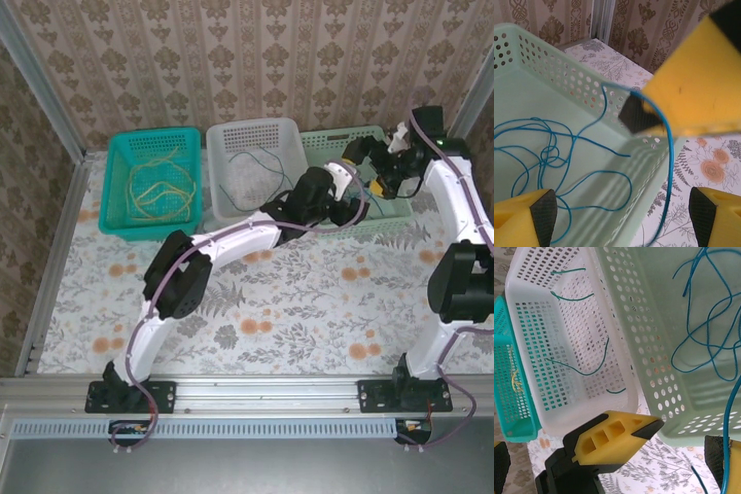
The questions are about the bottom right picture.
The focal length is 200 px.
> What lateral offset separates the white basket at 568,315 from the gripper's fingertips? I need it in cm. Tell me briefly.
Around 8.3 cm to the left.
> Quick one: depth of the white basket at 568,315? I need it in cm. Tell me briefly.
The camera is 46.2 cm from the white basket at 568,315.
